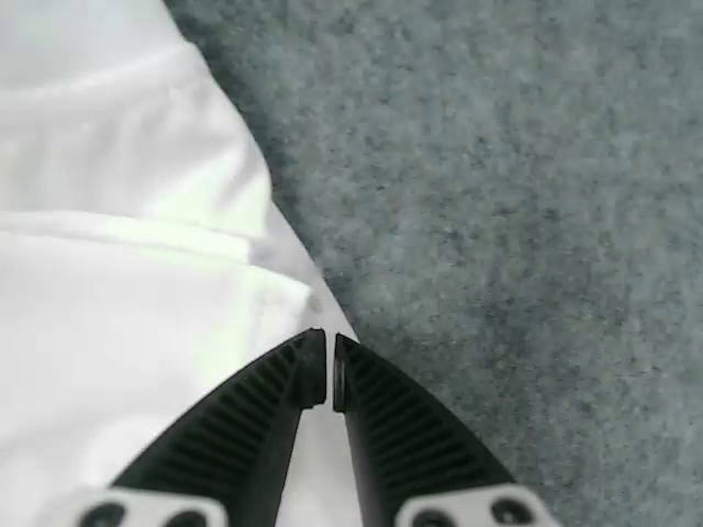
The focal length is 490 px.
Point (320, 188) is how far from the camera (centimetres)? No need to be exact.
Answer:
15 cm
Please identify which of point (243, 139) and point (506, 369) is nearest the camera.
Answer:
point (243, 139)
From this vantage point, how far off is point (154, 253) (centimetres)? No need to be exact.
Answer:
13 cm
Compare the depth of point (137, 101) and point (207, 462). Which is farther?
Answer:
point (137, 101)
How far away does point (7, 29) sit from the point where this was shot (centimetres)? No need to be exact.
Answer:
12 cm
